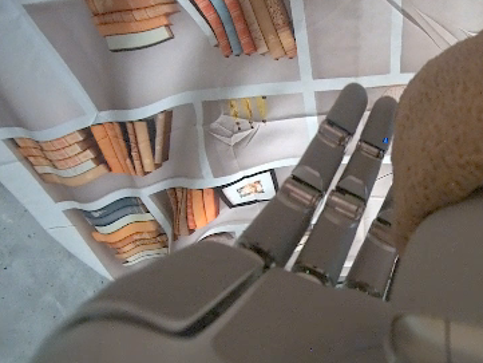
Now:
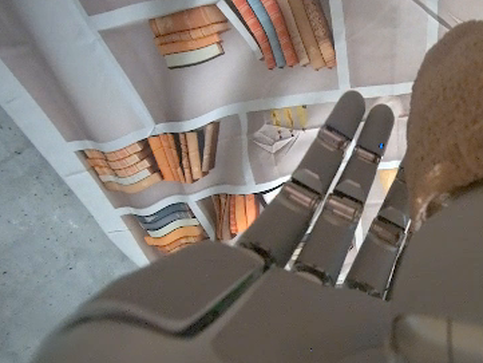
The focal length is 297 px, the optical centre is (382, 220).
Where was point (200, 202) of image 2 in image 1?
[153, 197]
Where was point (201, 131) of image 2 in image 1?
[151, 121]
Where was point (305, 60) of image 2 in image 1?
[264, 49]
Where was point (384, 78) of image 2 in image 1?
[348, 70]
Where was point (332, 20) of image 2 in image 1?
[291, 8]
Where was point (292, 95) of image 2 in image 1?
[250, 85]
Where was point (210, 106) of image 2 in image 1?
[161, 94]
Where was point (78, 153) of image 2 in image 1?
[7, 141]
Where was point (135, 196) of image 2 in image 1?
[79, 189]
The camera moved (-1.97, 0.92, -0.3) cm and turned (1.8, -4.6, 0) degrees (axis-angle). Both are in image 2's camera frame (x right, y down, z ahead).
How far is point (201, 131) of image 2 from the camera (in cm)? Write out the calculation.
Same point in image 1: (151, 121)
Lens distortion: small, but non-square pixels can throw off triangulation
Estimated depth ≈ 53.8 cm
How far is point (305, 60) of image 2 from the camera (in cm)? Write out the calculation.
Same point in image 1: (264, 49)
Lens distortion: small, but non-square pixels can throw off triangulation
Estimated depth ≈ 46.4 cm
